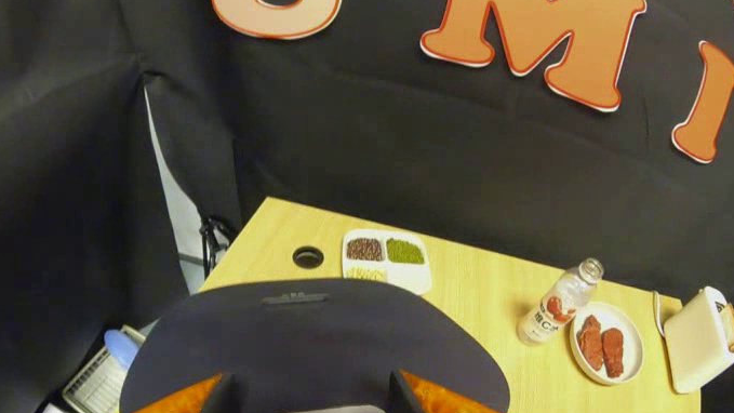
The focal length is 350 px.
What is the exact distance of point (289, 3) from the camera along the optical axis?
0.52 meters

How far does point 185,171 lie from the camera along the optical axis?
936 mm

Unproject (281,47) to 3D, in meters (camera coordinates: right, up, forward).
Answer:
(-0.151, 0.354, 0.591)

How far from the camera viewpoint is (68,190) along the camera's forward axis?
1.834ft

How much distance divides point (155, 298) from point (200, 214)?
1.430 feet

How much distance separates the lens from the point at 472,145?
2.082 feet

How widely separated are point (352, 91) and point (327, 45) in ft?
0.36

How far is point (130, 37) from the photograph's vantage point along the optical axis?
0.60 meters

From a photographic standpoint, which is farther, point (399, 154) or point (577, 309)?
point (399, 154)

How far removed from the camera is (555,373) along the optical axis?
0.47 meters

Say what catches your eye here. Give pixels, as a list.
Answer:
- rice cooker (308, 347)

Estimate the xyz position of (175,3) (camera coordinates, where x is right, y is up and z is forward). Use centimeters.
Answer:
(-38.9, 52.5, 55.3)

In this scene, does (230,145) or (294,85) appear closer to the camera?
(294,85)

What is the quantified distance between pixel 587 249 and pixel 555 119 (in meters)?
0.34

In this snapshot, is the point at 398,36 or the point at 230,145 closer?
the point at 398,36

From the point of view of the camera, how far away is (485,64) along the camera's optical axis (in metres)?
0.52

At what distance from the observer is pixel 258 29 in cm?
56.8

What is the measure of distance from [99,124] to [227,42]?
36.9 cm
